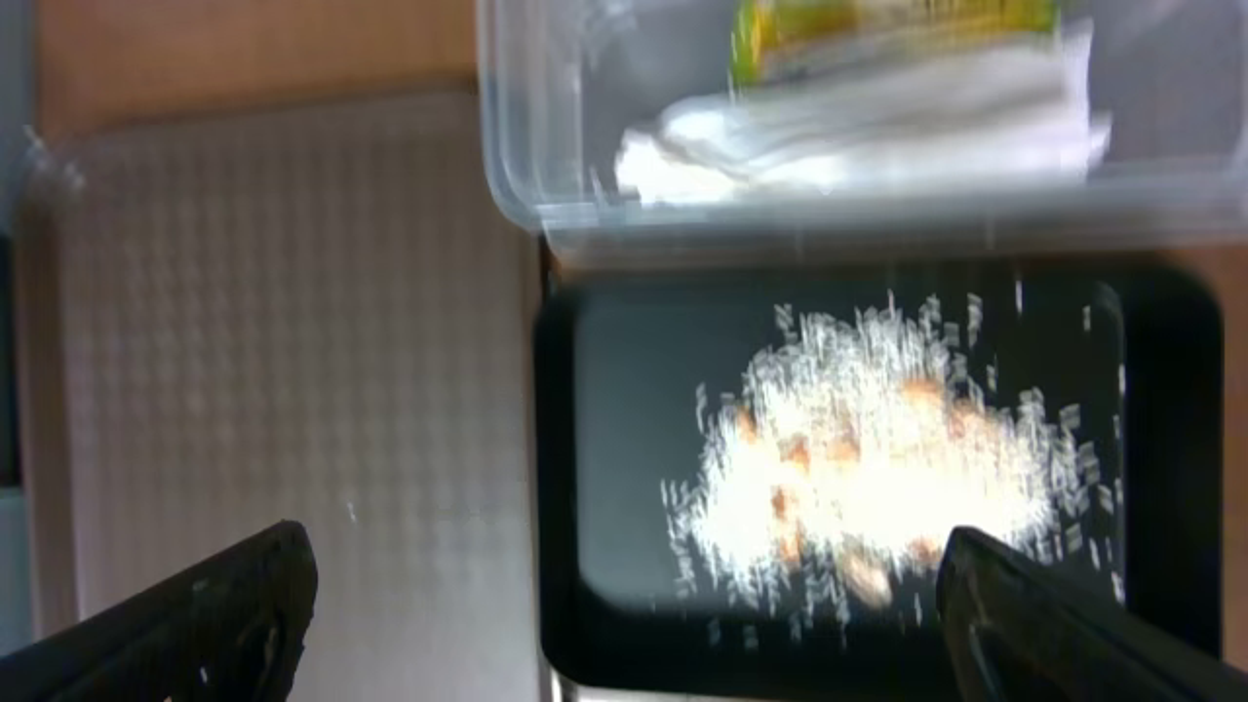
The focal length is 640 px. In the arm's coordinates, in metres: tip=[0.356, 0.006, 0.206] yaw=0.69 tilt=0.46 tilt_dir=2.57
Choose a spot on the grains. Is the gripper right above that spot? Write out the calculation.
Grains: pixel (880, 459)
Spot straight below the gripper: (684, 422)
Offset right in the image ≈ 0.090 m
Offset up in the image ≈ -0.013 m
Image right, in the arm's axes = (cos(yaw), sin(yaw)) = (cos(0.69), sin(0.69)) = (0.771, 0.637)
Image up, in the arm's axes = (-sin(yaw), cos(yaw)) = (-0.637, 0.771)
Move = offset right × image right + offset up × image up = 0.090 × (0.771, 0.637) + (-0.013) × (-0.637, 0.771) = (0.078, 0.047) m
New position = tip + move = (0.356, 0.006) + (0.078, 0.047) = (0.434, 0.053) m
Distance to move = √(0.078² + 0.047²) = 0.091 m
Lined up (within 0.02 m)? 0.091 ≥ 0.02, so no
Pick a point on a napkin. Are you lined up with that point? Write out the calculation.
Napkin: pixel (857, 127)
Spot straight below the gripper: (684, 422)
Offset right in the image ≈ 0.075 m
Offset up in the image ≈ 0.133 m
Image right, in the arm's axes = (cos(yaw), sin(yaw)) = (cos(0.69), sin(0.69)) = (0.771, 0.637)
Image up, in the arm's axes = (-sin(yaw), cos(yaw)) = (-0.637, 0.771)
Move = offset right × image right + offset up × image up = 0.075 × (0.771, 0.637) + 0.133 × (-0.637, 0.771) = (-0.027, 0.150) m
New position = tip + move = (0.356, 0.006) + (-0.027, 0.150) = (0.329, 0.156) m
Distance to move = √((-0.027)² + 0.150²) = 0.152 m
Lined up (within 0.02 m)? 0.152 ≥ 0.02, so no
